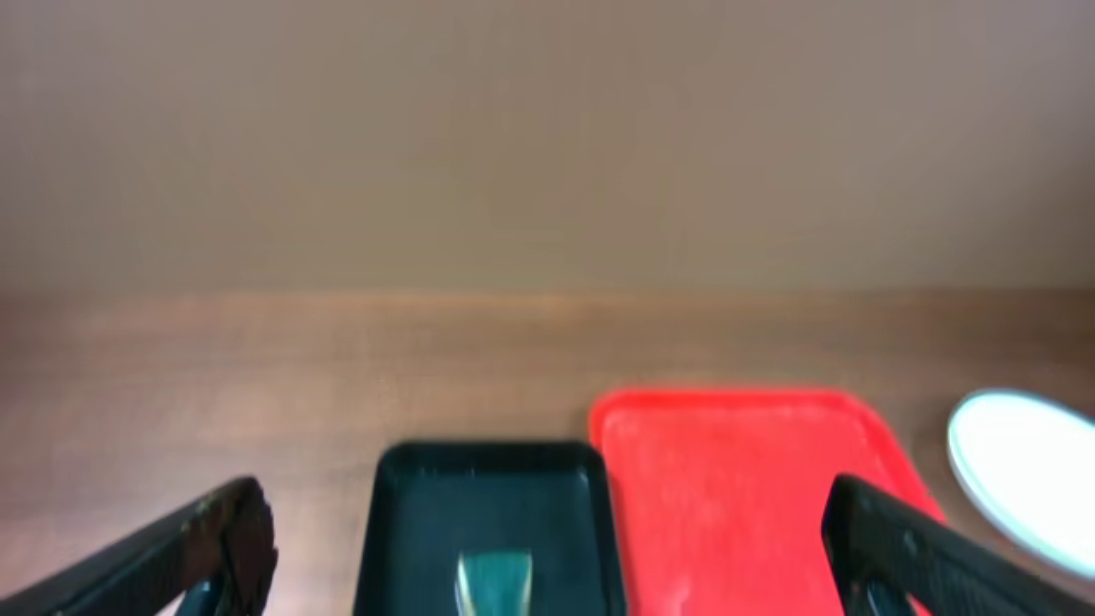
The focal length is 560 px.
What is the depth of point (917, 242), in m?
0.688
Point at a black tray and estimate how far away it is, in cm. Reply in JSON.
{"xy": [469, 497], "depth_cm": 46.7}
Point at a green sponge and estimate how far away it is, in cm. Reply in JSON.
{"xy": [491, 572], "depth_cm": 39.5}
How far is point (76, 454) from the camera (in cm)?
46.8
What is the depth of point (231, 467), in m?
0.472
